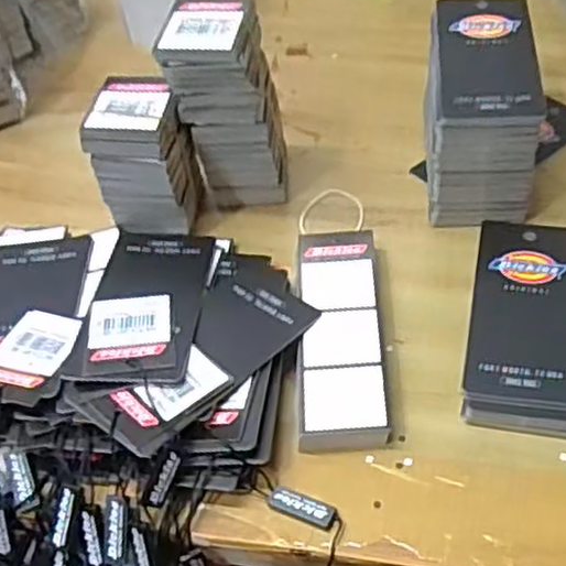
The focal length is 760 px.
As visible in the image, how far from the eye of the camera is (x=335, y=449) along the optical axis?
31.8 cm

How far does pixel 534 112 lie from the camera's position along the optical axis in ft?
1.20

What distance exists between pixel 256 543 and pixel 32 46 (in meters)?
0.40

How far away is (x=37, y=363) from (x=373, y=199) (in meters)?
0.20

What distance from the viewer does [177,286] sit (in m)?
0.37

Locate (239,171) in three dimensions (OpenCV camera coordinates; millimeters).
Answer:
(-22, -57, 418)

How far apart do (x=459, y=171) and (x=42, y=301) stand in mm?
211

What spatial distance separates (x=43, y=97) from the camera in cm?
52.9

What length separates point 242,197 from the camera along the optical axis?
0.43 metres

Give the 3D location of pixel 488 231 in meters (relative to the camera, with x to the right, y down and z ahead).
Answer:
(0.105, -0.026, 0.383)

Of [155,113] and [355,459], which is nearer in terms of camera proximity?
[355,459]

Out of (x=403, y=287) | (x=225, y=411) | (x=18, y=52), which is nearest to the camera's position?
(x=225, y=411)

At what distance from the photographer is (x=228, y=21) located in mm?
380

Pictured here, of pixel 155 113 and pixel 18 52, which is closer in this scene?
pixel 155 113

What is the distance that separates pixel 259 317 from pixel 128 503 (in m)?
0.10

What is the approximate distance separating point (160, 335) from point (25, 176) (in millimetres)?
191

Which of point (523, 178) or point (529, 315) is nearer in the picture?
point (529, 315)

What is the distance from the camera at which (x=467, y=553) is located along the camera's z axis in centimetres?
28.1

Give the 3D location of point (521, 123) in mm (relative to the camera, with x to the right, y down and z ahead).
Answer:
(115, -75, 367)

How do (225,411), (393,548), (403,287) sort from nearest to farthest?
(393,548), (225,411), (403,287)

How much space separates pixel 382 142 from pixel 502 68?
9.0 centimetres

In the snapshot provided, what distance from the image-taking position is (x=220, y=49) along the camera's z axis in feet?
1.20

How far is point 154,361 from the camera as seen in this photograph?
1.067 feet
